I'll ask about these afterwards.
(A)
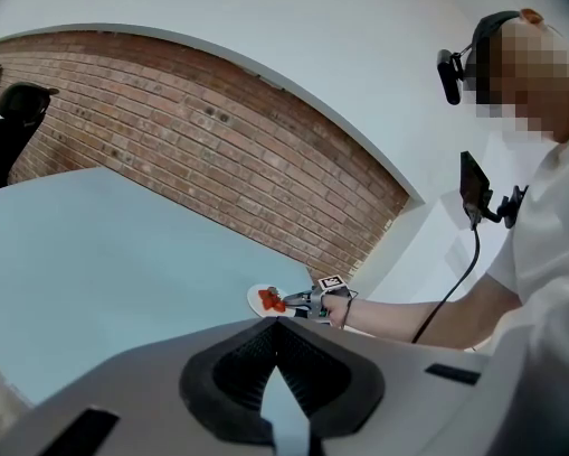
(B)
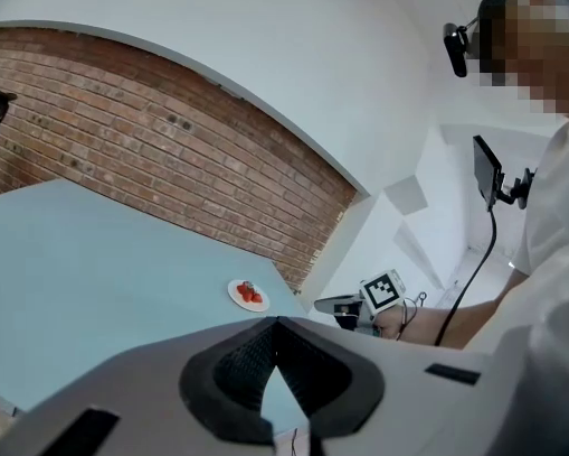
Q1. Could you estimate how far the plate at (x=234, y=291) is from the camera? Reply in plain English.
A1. In camera coordinates, the plate at (x=234, y=291) has a depth of 504 mm.

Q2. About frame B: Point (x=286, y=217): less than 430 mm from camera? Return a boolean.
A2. False

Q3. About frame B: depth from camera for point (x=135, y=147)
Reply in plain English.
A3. Judging by eye, point (x=135, y=147) is 541 mm from the camera.

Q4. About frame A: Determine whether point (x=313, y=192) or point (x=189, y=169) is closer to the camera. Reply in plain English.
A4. When point (x=313, y=192) and point (x=189, y=169) are compared by distance to the camera, the closer is point (x=189, y=169).

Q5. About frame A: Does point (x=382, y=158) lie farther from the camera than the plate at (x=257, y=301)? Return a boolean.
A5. True

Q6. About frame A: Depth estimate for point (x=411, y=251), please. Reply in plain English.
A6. The photo places point (x=411, y=251) at a depth of 805 mm.

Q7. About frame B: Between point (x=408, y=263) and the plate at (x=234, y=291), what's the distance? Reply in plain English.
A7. The actual distance between point (x=408, y=263) and the plate at (x=234, y=291) is close to 1842 mm.

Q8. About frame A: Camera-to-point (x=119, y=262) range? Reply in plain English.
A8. The photo places point (x=119, y=262) at a depth of 298 mm.

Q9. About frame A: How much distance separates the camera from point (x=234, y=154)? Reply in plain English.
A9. In camera coordinates, point (x=234, y=154) has a depth of 688 mm.

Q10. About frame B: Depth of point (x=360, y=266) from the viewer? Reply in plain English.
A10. The range from the camera to point (x=360, y=266) is 1098 mm.

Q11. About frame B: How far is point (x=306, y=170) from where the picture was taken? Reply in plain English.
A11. The distance between the camera and point (x=306, y=170) comes out to 929 mm.

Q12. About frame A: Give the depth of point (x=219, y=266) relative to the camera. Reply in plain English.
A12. Measured from the camera, point (x=219, y=266) is 522 mm away.

